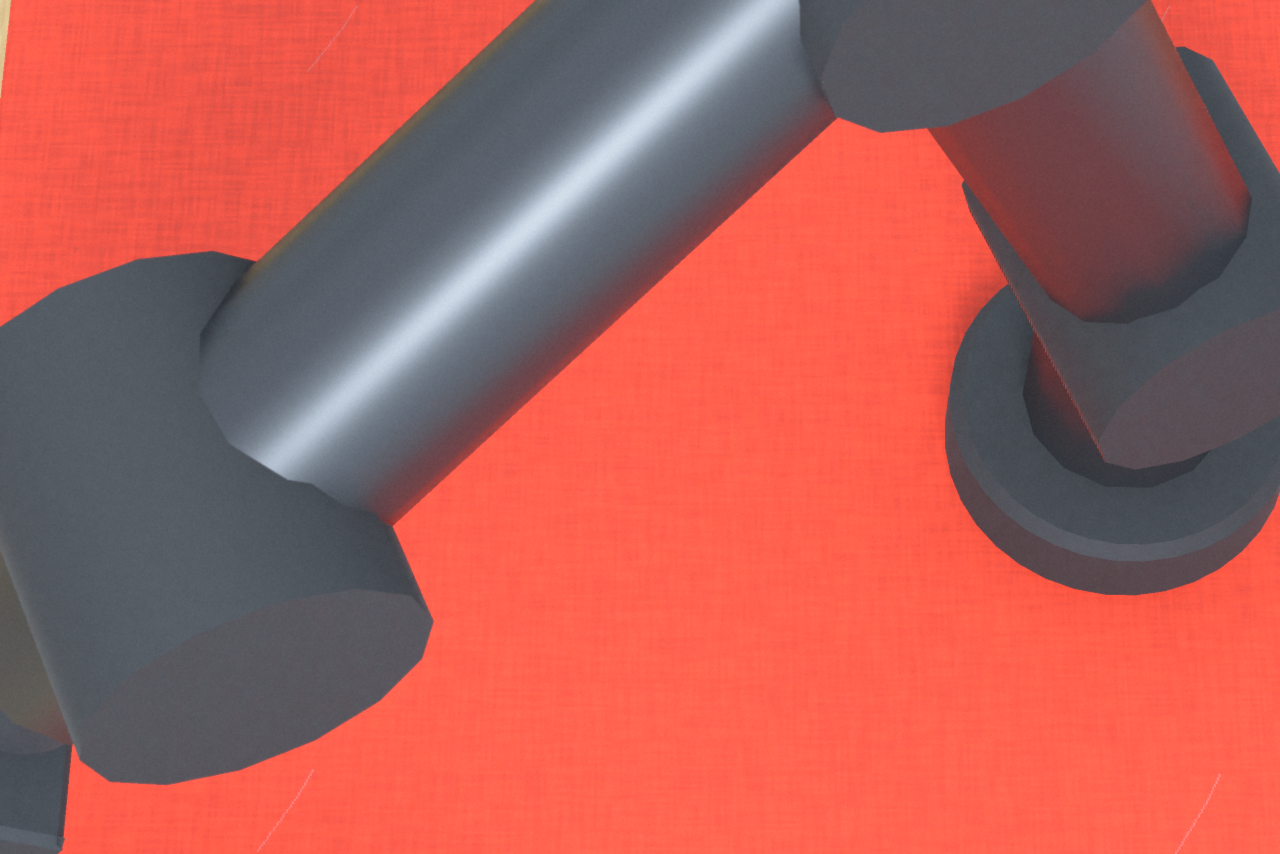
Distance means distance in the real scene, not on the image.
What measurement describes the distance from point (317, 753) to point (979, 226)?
26.5 cm

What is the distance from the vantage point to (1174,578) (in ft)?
3.544

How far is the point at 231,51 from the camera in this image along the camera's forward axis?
1.188 meters

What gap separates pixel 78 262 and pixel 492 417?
421 millimetres

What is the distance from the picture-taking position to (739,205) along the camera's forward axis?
2.520ft

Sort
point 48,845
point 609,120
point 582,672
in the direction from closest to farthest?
point 609,120 < point 48,845 < point 582,672

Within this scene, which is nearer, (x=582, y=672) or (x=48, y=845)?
(x=48, y=845)

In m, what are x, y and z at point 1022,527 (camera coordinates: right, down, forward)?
(0.120, 0.031, 1.069)

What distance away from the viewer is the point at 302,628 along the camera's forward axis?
29.51 inches

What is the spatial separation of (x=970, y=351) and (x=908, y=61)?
1.178 feet

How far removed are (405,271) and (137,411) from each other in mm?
68

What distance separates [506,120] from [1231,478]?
401 mm

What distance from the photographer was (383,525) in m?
0.770

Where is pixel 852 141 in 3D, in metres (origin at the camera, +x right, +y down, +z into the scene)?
(0.073, -0.098, 1.167)

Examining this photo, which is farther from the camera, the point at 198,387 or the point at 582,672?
the point at 582,672

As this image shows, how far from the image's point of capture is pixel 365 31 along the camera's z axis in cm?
119.0

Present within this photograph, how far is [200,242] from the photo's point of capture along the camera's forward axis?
1.155 meters

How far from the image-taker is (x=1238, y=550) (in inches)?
42.87

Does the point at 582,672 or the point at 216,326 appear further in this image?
the point at 582,672

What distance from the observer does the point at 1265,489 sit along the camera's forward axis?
107.0 cm

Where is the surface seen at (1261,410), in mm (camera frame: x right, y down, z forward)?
(184, -5, 1010)

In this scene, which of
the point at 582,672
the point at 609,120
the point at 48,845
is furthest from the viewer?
the point at 582,672

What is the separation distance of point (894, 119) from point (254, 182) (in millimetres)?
446
